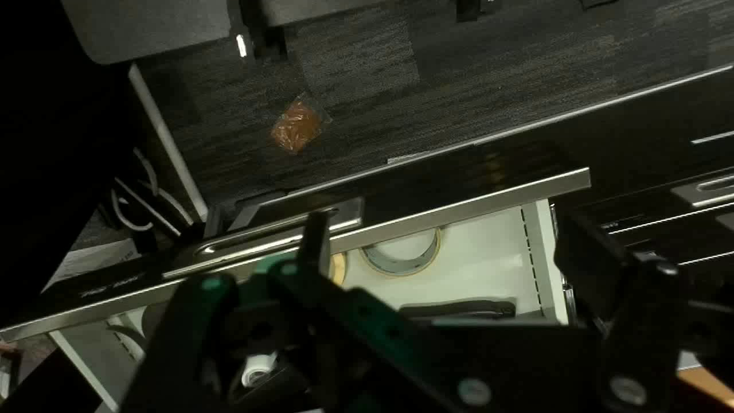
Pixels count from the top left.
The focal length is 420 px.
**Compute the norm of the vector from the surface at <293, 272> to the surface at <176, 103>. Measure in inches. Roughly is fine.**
54in.

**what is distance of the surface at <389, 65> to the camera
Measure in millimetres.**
1221mm.

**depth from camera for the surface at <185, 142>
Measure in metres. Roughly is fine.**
1.37m.

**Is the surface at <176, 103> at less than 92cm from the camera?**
No.

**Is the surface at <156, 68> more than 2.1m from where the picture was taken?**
No.

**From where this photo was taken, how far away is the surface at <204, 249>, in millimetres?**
468mm.

